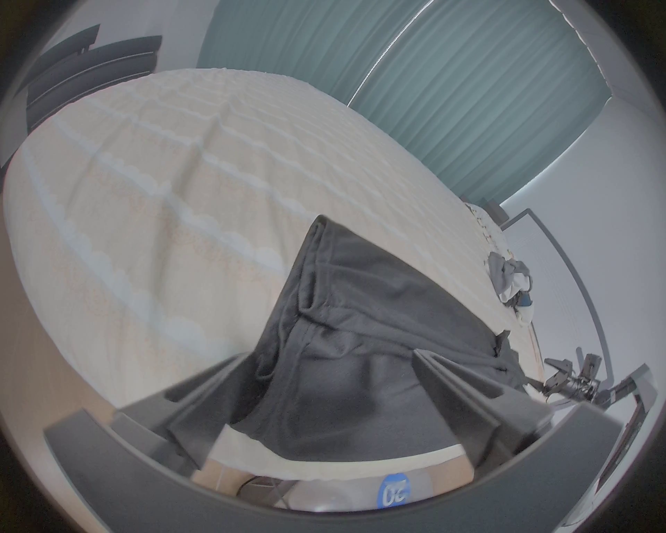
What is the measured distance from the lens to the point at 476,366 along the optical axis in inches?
8.01

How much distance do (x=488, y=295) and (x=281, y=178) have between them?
0.59m

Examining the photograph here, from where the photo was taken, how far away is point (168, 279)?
9.1 centimetres

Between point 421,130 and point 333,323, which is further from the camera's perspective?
point 421,130

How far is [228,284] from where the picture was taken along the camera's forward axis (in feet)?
0.37

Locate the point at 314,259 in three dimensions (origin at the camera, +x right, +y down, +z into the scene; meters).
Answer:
(-0.015, -0.006, 0.142)

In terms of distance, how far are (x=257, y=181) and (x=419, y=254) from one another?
0.846 ft

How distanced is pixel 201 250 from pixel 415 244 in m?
0.29

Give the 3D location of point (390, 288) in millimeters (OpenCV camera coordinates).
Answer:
(58, 22, 177)

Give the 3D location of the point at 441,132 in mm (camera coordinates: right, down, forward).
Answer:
(898, -1107, 1118)

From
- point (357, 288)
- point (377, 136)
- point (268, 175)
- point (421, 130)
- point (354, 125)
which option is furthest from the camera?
point (421, 130)

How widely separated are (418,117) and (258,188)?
5.355 feet

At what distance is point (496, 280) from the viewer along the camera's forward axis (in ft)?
1.64

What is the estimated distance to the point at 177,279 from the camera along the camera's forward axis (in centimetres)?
9.5

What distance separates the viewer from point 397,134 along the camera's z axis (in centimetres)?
124.0

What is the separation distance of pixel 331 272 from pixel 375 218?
15.1cm

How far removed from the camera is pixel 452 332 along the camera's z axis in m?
0.21

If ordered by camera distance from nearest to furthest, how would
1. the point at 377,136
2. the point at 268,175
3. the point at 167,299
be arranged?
the point at 167,299
the point at 268,175
the point at 377,136

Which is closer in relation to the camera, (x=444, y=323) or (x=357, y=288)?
(x=357, y=288)

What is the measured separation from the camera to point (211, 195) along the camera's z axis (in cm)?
13.7

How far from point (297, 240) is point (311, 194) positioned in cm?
7.9

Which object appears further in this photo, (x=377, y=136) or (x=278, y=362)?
(x=377, y=136)

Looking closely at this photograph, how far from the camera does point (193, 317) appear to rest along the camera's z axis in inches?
3.57
